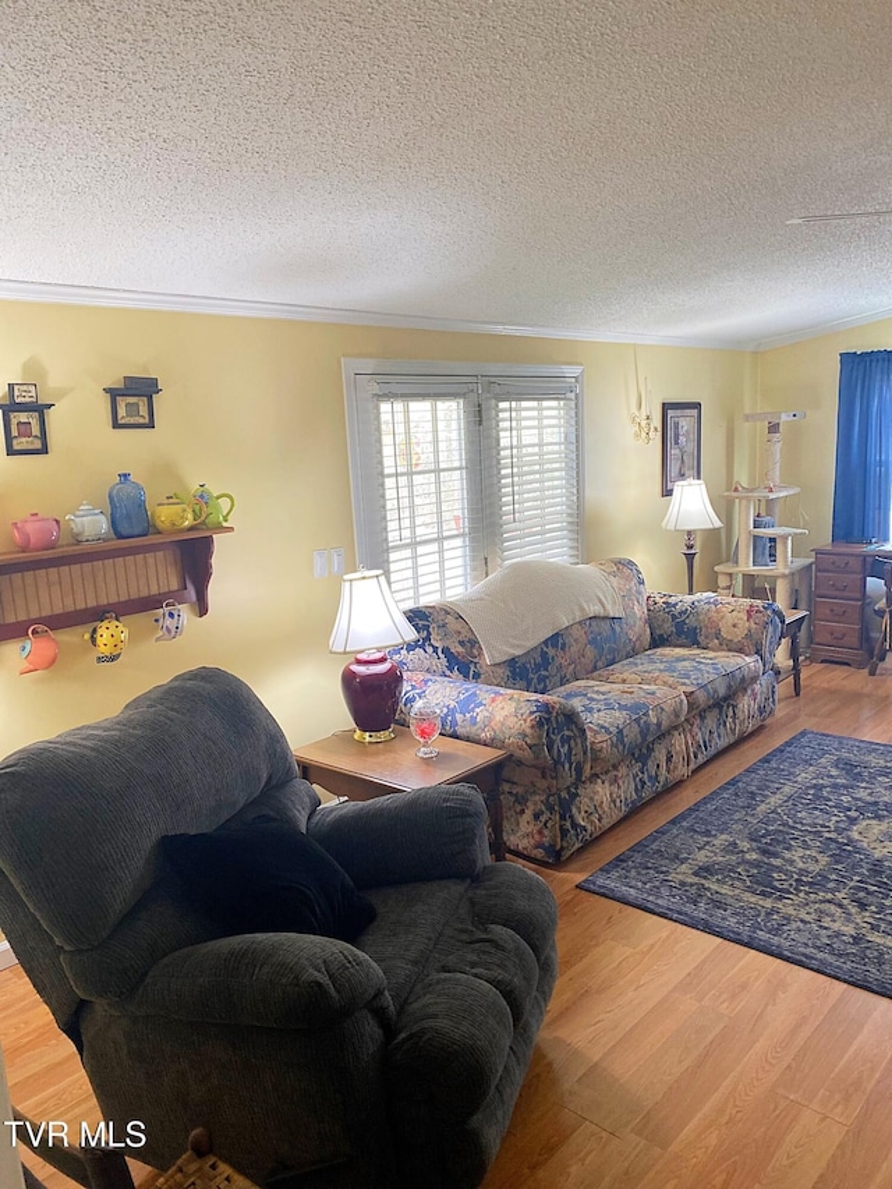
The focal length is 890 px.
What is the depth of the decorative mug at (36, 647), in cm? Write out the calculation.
Opposite edges: (39, 624), (39, 672)
True size ~ 14.9 cm
Size in pixels = 672 - 624 = 48 px
Distance = focal length * true size / size in pixels = 890 * 14.9 / 48 = 276.3 cm
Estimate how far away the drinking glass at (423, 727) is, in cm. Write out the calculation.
Opposite edges: (424, 703), (424, 759)
True size ~ 19.1 cm
Size in pixels = 759 - 703 = 56 px
Distance = focal length * true size / size in pixels = 890 * 19.1 / 56 = 303.6 cm
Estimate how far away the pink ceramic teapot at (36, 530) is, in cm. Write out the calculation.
Opposite edges: (12, 532), (60, 532)
True size ~ 14.7 cm
Size in pixels = 60 - 12 = 48 px
Distance = focal length * true size / size in pixels = 890 * 14.7 / 48 = 272.6 cm
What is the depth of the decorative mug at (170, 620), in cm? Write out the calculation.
Opposite edges: (170, 599), (170, 641)
True size ~ 15.0 cm
Size in pixels = 641 - 599 = 42 px
Distance = focal length * true size / size in pixels = 890 * 15.0 / 42 = 317.9 cm
